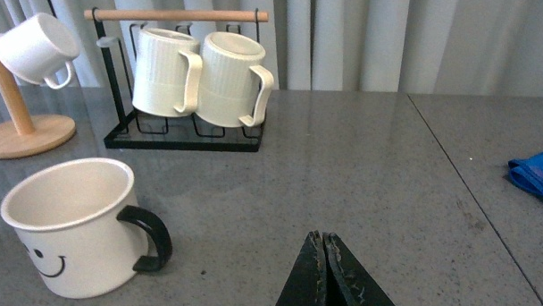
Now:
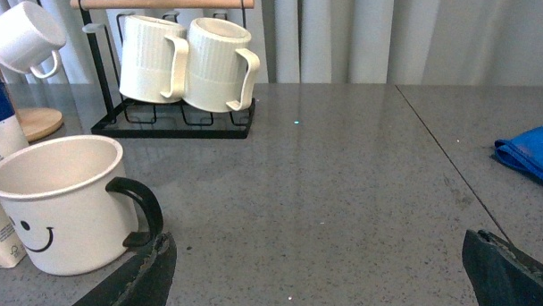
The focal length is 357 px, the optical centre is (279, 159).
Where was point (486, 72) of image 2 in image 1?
[500, 82]
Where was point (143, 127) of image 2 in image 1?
[155, 138]
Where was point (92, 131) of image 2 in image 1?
[105, 143]
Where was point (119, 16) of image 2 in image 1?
[132, 26]
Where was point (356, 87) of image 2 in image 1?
[368, 96]
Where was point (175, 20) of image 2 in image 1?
[188, 31]
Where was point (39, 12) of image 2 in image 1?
[53, 24]
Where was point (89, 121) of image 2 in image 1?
[101, 129]
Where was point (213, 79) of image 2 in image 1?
[227, 95]
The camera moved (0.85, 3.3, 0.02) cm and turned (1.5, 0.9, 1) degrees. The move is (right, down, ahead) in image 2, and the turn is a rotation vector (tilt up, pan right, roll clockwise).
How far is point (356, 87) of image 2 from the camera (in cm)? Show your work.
Same point in image 1: (368, 96)
Lens distortion: small
With the camera's turn undone = (368, 96) rotated by (-1.5, -0.9, -1) degrees = (361, 104)
Parallax in y = 104 - 87 = 17 px
Pixels from centre = 104 - 159 = -55 px
Depth = (focal length * move down - pixels from centre * move ahead) / parallax = (357 * 3.3 - (-55) * 0.02) / 17 = (1178.1 - (-1.1)) / 17 = 1179.2 / 17 = 69.4 cm
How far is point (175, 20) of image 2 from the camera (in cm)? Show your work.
Same point in image 1: (188, 31)
Lens distortion: small
With the camera's turn undone = (188, 31) rotated by (-1.5, -0.9, -1) degrees = (181, 43)
Parallax in y = 43 - 20 = 23 px
Pixels from centre = 43 - 159 = -116 px
Depth = (focal length * move down - pixels from centre * move ahead) / parallax = (357 * 3.3 - (-116) * 0.02) / 23 = (1178.1 - (-2.32)) / 23 = 1180.42 / 23 = 51.3 cm
